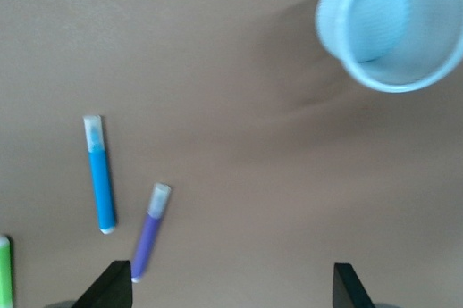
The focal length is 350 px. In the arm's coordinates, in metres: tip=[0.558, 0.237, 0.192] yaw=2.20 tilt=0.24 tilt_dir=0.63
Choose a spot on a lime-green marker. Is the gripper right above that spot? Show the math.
Lime-green marker: pixel (1, 244)
Going straight down, the gripper lands at: (245, 136)
Offset right in the image ≈ -0.279 m
Offset up in the image ≈ -0.126 m
Image right, in the arm's axes = (cos(yaw), sin(yaw)) = (cos(2.20), sin(2.20)) = (-0.589, 0.808)
Image up, in the arm's axes = (-sin(yaw), cos(yaw)) = (-0.808, -0.589)
Move = offset right × image right + offset up × image up = -0.279 × (-0.589, 0.808) + (-0.126) × (-0.808, -0.589) = (0.266, -0.151) m
Goal = tip + move = (0.558, 0.237) + (0.266, -0.151) = (0.824, 0.086) m
Length of the move = √(0.266² + (-0.151)²) = 0.306 m
Lined up (within 0.02 m)? 0.306 ≥ 0.02, so no
